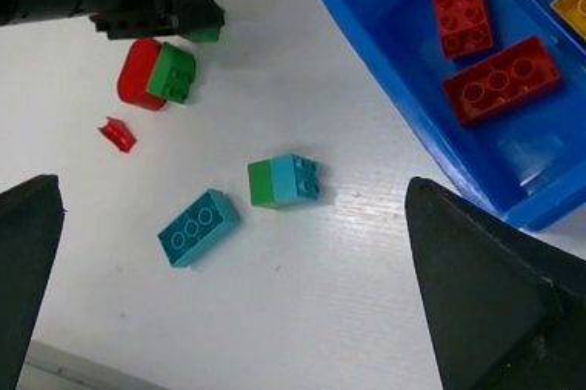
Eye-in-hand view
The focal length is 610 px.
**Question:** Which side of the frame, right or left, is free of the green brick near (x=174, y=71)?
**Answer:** right

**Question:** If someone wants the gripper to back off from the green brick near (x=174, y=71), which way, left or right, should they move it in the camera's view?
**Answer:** right

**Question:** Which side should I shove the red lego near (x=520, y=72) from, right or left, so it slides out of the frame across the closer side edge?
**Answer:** left

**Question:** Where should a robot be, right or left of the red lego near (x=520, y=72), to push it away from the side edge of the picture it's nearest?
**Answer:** right

